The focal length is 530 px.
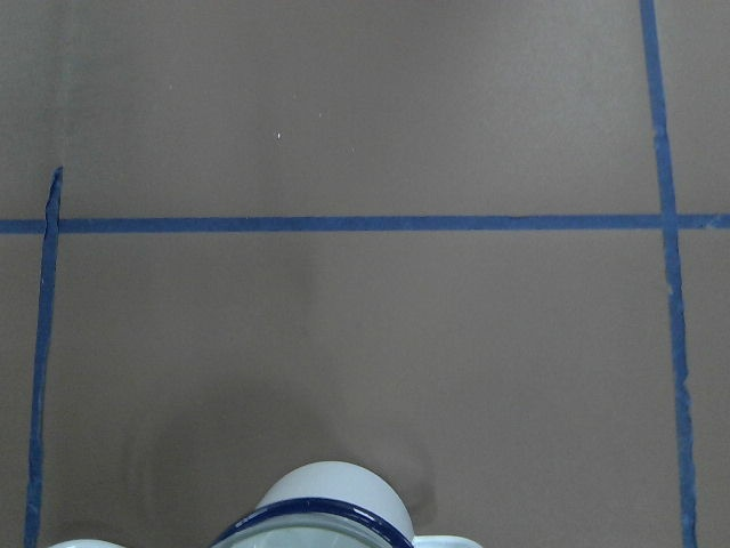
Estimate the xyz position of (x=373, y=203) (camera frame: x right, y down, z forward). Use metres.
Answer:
(0.006, -0.047, 0.341)

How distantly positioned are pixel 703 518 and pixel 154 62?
452mm

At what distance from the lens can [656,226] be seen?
1.096 ft

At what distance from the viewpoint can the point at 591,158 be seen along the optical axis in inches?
13.38

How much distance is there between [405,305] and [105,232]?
201 millimetres

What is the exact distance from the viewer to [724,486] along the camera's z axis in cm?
31.5

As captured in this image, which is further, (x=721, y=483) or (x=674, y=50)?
(x=674, y=50)

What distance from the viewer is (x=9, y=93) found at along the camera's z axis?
1.173ft

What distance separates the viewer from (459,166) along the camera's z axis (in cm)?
34.2

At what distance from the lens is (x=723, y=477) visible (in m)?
0.32

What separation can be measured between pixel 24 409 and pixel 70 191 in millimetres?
143

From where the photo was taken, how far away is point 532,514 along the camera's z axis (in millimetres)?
318

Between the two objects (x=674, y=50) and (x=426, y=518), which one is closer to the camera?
(x=426, y=518)

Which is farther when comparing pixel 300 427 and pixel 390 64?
pixel 390 64

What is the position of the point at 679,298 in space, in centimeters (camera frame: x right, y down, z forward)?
(19.6, 1.4, 32.9)

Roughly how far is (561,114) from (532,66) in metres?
0.04

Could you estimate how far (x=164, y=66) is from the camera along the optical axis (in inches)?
14.04

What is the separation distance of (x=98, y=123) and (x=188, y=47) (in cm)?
7.9

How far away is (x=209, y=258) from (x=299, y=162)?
8.5cm

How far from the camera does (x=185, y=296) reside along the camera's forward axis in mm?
339

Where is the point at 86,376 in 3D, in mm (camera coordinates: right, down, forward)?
(-177, 63, 336)
